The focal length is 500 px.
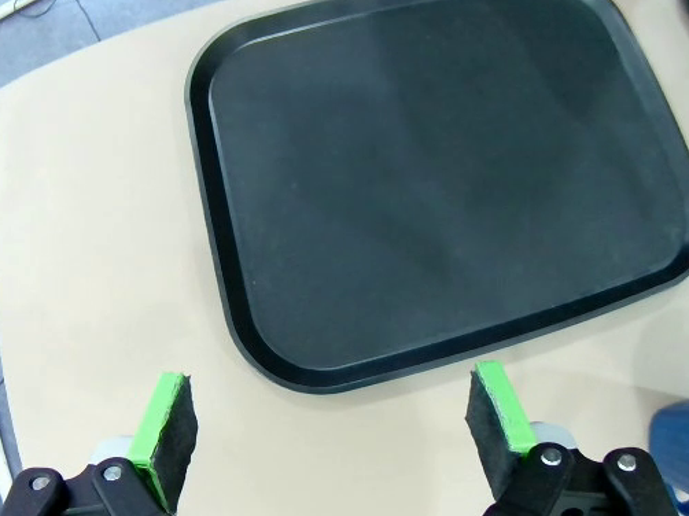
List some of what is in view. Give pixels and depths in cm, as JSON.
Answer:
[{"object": "table", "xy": [85, 317], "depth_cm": 31.0}]

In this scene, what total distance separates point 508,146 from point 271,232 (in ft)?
0.551

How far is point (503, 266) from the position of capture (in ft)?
0.995

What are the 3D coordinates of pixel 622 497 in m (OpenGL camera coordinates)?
(0.056, -0.049, -0.082)

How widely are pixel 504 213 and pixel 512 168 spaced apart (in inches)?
1.28

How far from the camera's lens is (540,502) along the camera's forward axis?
0.276ft

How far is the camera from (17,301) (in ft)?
1.030

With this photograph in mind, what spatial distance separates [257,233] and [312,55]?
0.135 metres

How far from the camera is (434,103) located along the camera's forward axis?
0.324m

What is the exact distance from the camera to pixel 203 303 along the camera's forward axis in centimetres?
30.9

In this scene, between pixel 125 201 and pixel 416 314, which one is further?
pixel 125 201

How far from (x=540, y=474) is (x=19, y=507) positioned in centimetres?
10.4

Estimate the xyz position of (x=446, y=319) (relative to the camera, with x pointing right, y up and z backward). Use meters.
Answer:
(0.063, -0.038, -0.299)

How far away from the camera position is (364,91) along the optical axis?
0.328m

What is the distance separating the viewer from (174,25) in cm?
34.9

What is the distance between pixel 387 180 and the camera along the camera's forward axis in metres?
0.316

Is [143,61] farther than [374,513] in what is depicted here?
Yes
